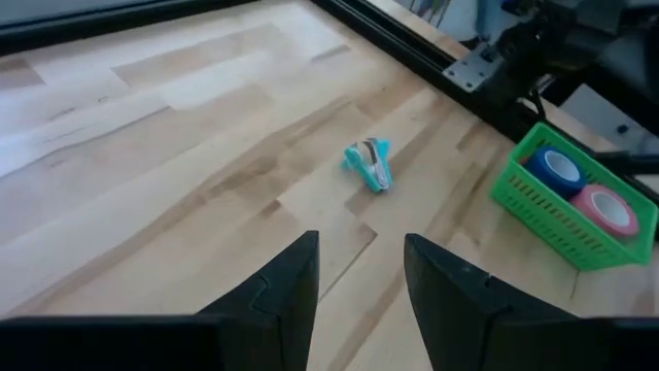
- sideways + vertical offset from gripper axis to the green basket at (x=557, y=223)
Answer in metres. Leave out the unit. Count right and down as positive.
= (0.226, 0.097)
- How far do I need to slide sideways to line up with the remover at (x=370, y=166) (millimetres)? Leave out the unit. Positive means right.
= 27
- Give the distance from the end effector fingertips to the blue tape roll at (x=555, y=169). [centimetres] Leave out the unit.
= 36.6
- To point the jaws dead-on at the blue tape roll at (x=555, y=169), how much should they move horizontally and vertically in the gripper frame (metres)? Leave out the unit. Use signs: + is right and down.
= (0.244, 0.053)
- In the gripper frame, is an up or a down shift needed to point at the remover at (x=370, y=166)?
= down
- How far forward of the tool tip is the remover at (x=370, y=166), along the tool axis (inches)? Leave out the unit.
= 8.9
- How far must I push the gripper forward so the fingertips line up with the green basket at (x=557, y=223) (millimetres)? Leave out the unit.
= 219
